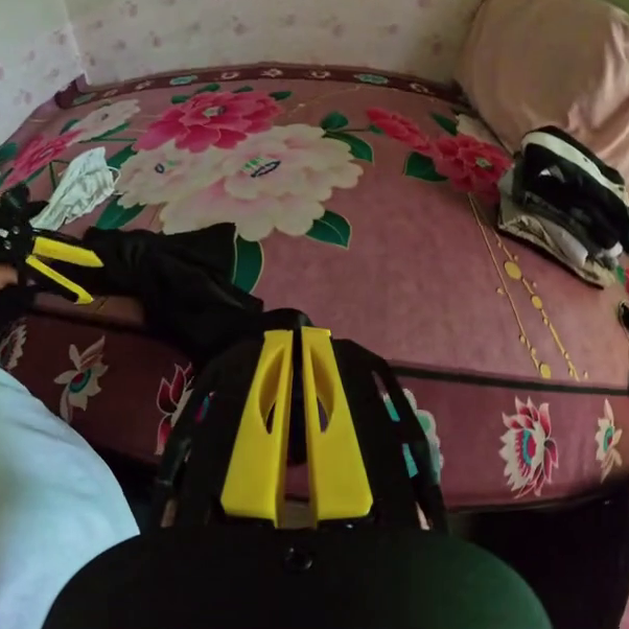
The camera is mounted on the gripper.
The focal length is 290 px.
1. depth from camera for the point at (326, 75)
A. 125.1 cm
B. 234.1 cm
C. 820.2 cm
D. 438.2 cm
A
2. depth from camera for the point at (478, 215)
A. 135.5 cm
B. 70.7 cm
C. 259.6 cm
B
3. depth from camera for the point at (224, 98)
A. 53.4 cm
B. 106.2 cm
B
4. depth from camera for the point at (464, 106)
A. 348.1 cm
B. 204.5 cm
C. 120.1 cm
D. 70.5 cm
C
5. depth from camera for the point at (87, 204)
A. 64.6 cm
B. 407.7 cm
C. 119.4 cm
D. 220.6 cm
A
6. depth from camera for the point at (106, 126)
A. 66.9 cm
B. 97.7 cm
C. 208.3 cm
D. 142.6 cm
B
